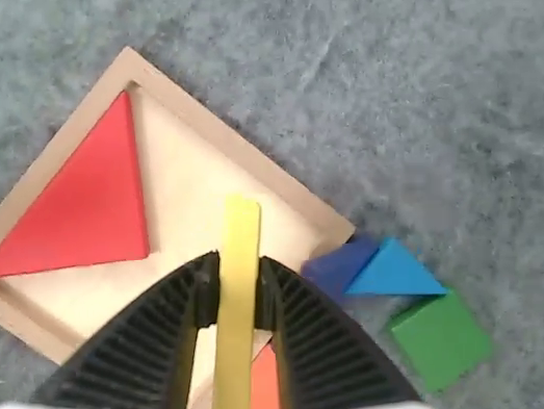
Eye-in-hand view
Q1. Determine whether the light blue triangle at (394,272) is located at a distance greater than 50 centimeters from the camera.
Options: Yes | No
A1. No

Q2. Camera-to-tray at (229,131) range?
Options: 5.8 centimeters | 20.2 centimeters | 10.9 centimeters
A2. 20.2 centimeters

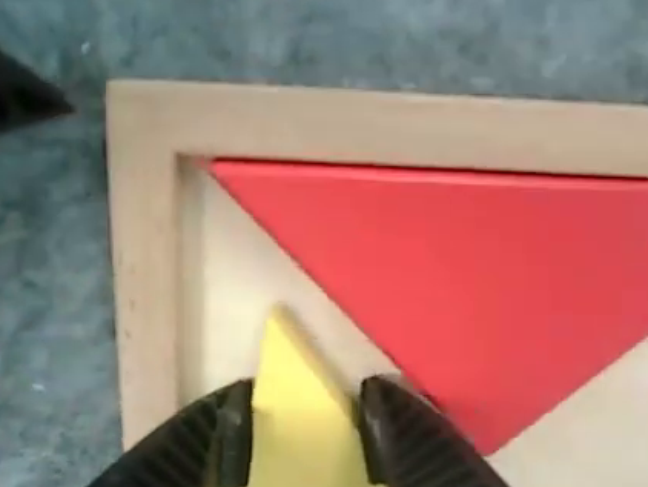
Q3. Determine whether the red triangle at (496,275) is located at a distance greater than 30 centimeters from the camera.
Options: Yes | No
A3. No

Q4. Camera-to-point (479,159) range?
Options: 10.6 centimeters | 31.0 centimeters | 18.1 centimeters | 53.0 centimeters
A4. 10.6 centimeters

